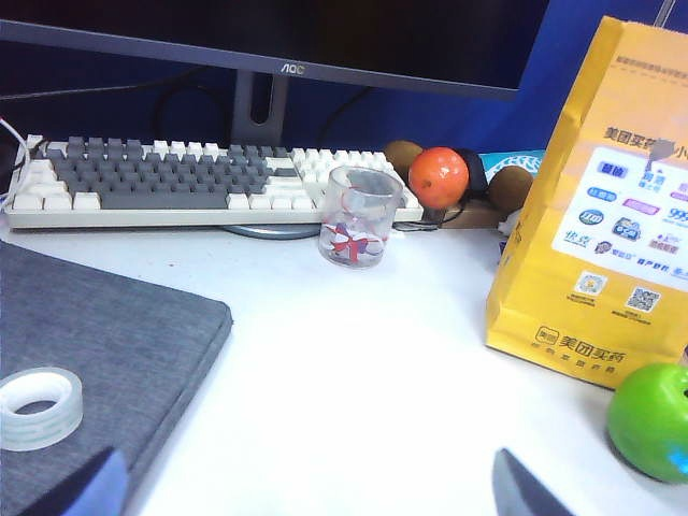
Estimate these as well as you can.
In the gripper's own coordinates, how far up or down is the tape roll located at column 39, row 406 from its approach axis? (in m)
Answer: 0.127 m down
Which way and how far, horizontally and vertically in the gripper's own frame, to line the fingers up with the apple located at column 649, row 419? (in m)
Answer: 0.213 m right; 0.182 m down
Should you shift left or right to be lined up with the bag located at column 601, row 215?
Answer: right
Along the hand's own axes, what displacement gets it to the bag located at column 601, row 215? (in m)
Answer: 0.192 m right; 0.070 m down; 0.274 m forward
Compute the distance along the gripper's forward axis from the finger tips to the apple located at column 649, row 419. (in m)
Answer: around 0.180 m
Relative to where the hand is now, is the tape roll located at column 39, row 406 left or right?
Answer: left
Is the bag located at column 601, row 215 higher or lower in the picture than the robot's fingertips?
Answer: higher
